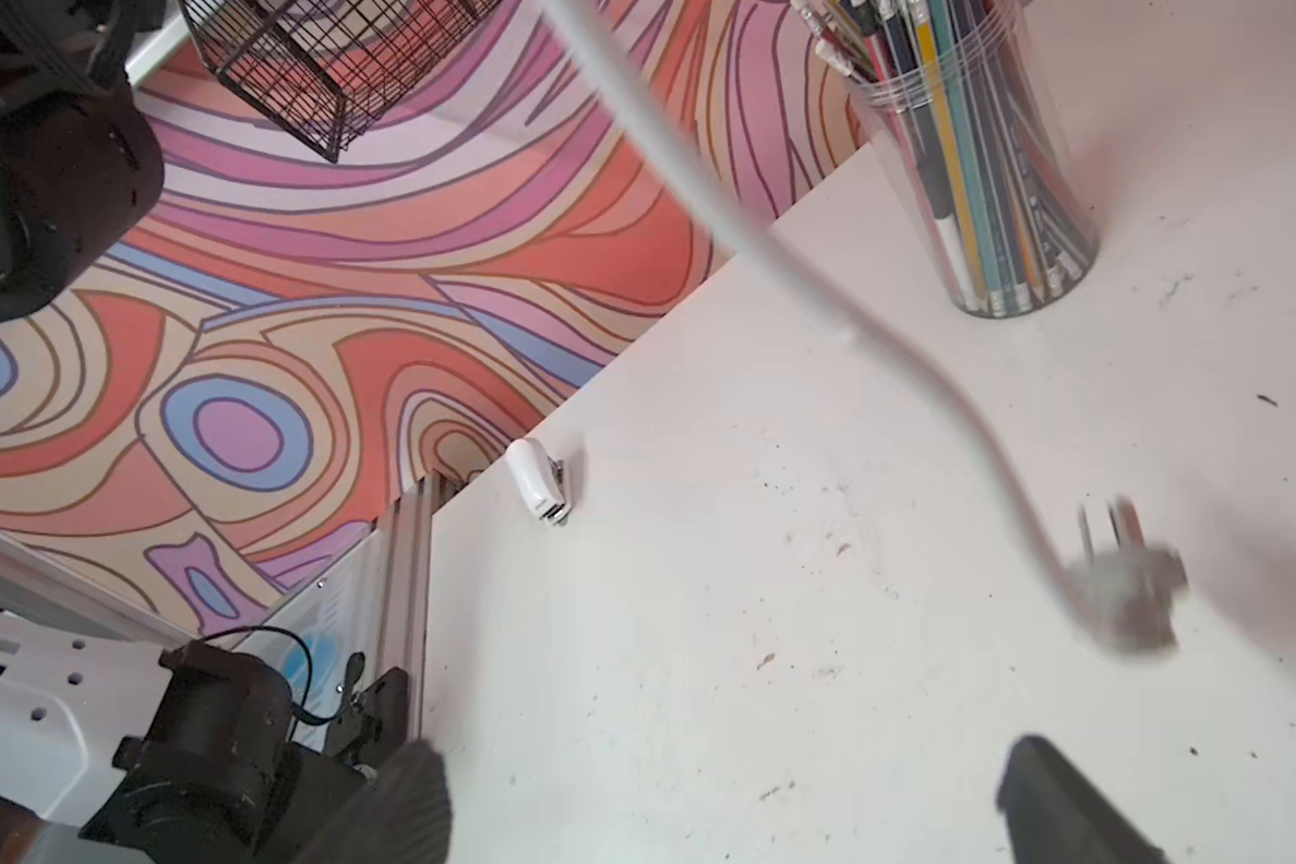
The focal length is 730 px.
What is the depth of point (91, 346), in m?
0.568
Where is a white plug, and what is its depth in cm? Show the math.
Location: (540, 476)
Edge pixels: (522, 438), (561, 523)
Span in the image = √((561 - 522)² + (523 - 438)²) = 94 px
Real span ≈ 6.4 cm
Distance = focal length · real span / span in the image = 730 · 6.4 / 94 = 49.7 cm
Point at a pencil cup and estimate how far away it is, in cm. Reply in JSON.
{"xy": [969, 121], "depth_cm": 33.8}
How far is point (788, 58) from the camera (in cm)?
61.8
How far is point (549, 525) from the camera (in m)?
0.534
